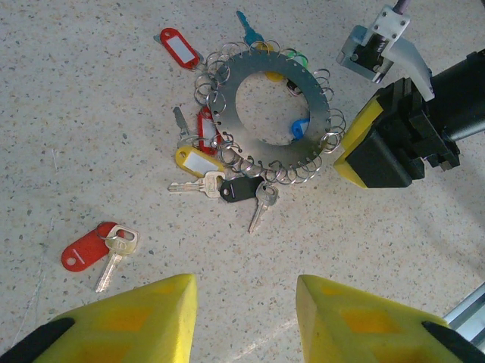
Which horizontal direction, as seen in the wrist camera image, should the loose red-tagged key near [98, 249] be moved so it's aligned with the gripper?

Right.

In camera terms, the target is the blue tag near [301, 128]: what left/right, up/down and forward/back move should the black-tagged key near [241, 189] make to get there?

Right 6.5 centimetres, then up 6.4 centimetres, then forward 3.7 centimetres.

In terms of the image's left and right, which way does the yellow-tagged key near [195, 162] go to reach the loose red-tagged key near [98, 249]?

Left.

